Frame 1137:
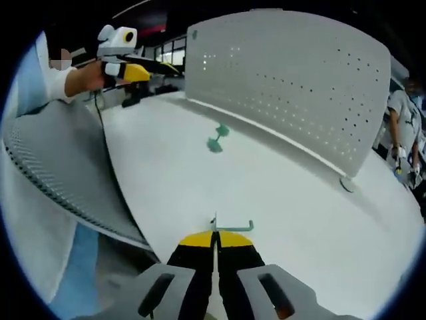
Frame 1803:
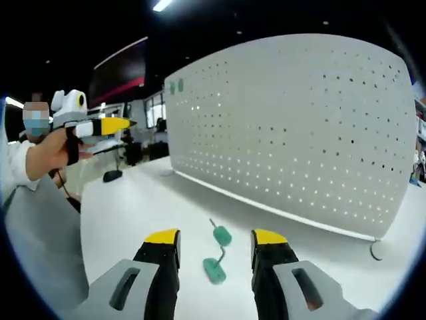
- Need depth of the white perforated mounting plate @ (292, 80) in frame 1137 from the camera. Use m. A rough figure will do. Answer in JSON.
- {"answer_m": 0.26}
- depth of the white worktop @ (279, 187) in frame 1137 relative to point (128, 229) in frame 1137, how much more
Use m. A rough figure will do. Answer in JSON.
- {"answer_m": 0.08}
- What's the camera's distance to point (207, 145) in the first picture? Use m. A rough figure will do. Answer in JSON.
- {"answer_m": 0.29}
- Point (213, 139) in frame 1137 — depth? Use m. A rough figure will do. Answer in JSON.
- {"answer_m": 0.29}
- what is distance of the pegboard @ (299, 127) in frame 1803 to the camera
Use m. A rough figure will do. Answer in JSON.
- {"answer_m": 0.20}
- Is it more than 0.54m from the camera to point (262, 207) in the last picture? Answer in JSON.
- {"answer": false}
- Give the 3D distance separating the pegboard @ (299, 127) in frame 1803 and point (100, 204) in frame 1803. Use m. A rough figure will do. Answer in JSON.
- {"answer_m": 0.52}
